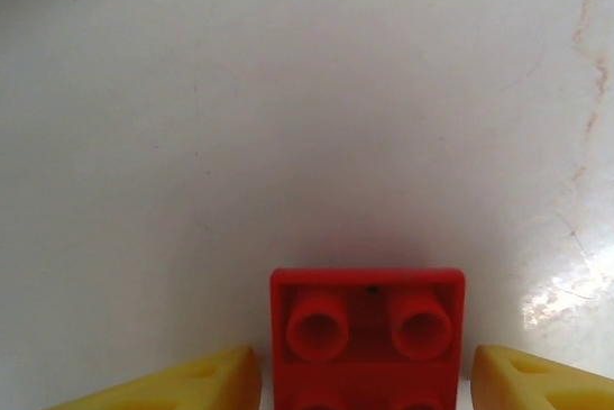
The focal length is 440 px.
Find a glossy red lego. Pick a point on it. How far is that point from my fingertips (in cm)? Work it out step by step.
Where the fingertips would meet: pixel (363, 369), depth ≈ 9.4 cm
Glossy red lego: pixel (367, 339), depth ≈ 7.6 cm
Ahead = object depth - fingertip depth = 7.6 - 9.4 = -1.8 cm
Right of the fingertips ≈ 0.0 cm
Down from the fingertips ≈ -1.2 cm
Total distance = √(ahead² + right² + down²) = √((-1.8)² + 0.0² + (-1.2)²) = 2.2 cm
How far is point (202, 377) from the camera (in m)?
0.08
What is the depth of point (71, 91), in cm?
8.0
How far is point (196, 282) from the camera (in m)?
0.09
